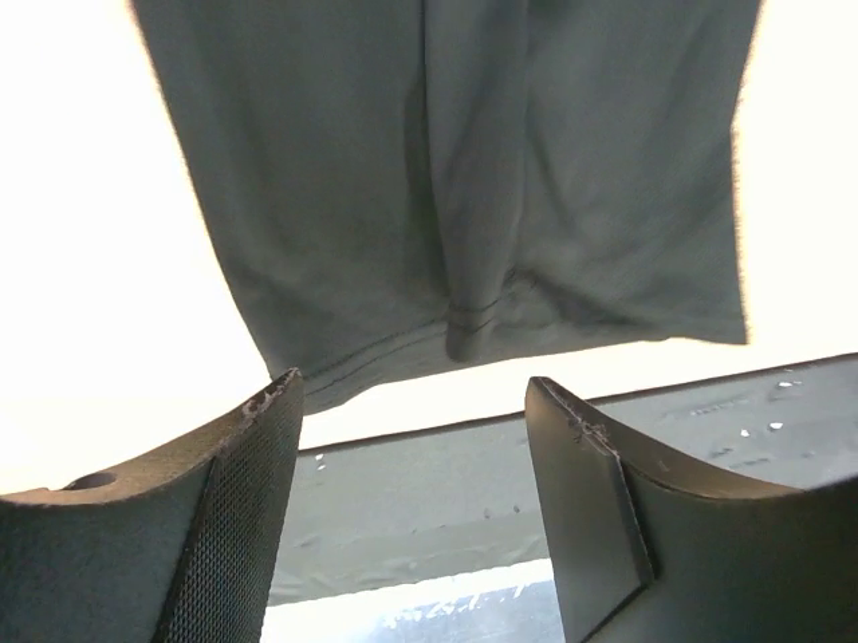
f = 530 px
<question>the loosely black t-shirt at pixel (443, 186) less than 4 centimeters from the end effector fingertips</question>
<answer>no</answer>
